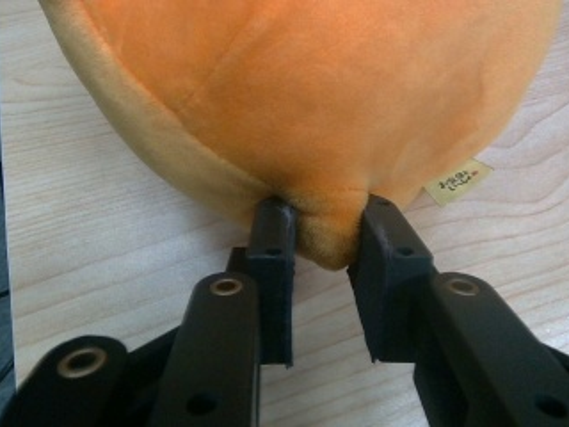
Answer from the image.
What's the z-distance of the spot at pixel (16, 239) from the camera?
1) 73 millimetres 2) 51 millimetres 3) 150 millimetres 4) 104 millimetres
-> 3
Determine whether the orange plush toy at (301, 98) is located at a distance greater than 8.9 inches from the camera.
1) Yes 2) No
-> 2
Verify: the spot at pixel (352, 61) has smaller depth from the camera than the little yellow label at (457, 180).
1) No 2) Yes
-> 2
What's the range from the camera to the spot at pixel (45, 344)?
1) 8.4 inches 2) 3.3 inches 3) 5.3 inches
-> 3
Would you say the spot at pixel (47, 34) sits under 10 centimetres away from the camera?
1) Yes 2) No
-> 2
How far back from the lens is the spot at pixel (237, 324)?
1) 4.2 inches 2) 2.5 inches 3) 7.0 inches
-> 2
